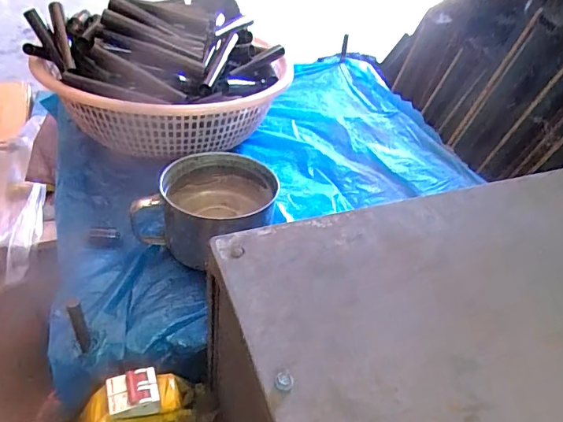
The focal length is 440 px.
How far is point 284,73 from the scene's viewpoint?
73.0cm

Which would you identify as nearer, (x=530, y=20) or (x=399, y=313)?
(x=399, y=313)

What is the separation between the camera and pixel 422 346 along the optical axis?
28.9 centimetres

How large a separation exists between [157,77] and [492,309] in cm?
52.5

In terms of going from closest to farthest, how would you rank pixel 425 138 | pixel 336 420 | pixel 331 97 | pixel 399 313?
1. pixel 336 420
2. pixel 399 313
3. pixel 425 138
4. pixel 331 97

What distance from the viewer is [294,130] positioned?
82.3cm

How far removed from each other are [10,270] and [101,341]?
0.745m

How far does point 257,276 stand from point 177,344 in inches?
7.34

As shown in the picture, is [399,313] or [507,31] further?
[507,31]

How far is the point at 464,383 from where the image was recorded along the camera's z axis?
27.3 centimetres

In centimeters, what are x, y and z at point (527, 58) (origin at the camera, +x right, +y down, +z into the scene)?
(59.1, -36.5, 104.9)

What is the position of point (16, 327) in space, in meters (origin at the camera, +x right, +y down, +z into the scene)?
(-0.719, 0.317, 1.187)

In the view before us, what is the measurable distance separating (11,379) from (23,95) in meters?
0.918

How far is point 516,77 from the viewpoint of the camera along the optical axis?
108.8 cm

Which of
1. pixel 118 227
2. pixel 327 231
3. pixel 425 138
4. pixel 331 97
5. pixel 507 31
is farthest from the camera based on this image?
pixel 507 31

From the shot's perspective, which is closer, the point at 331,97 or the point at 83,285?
the point at 83,285

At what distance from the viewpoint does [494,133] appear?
121.2cm

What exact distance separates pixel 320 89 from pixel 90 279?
0.640 metres

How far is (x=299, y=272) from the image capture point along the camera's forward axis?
33.0cm

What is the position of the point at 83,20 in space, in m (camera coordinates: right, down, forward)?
(-0.315, -0.305, 0.698)

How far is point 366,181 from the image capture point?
697mm

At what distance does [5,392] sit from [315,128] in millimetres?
1129

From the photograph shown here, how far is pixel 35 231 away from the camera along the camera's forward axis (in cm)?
108.2
